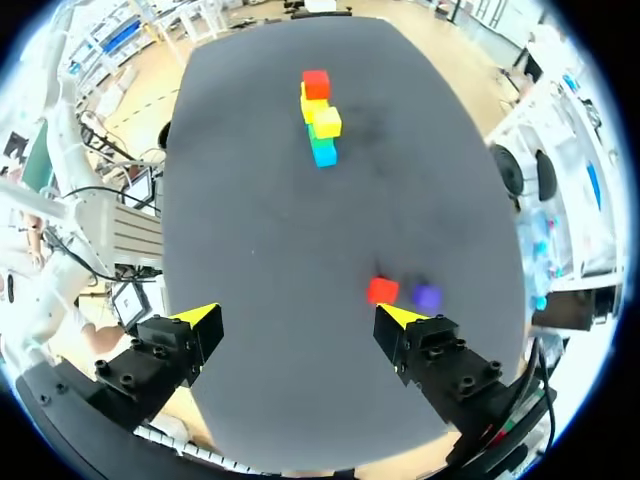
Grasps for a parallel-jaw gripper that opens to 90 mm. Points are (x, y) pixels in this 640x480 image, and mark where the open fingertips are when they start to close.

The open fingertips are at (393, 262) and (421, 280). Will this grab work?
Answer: No

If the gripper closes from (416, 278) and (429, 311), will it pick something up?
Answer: Yes

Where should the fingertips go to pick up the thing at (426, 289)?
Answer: [[401, 302], [441, 289]]

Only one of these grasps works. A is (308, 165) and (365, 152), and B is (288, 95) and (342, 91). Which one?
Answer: B

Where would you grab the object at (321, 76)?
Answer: [[288, 100], [342, 90]]

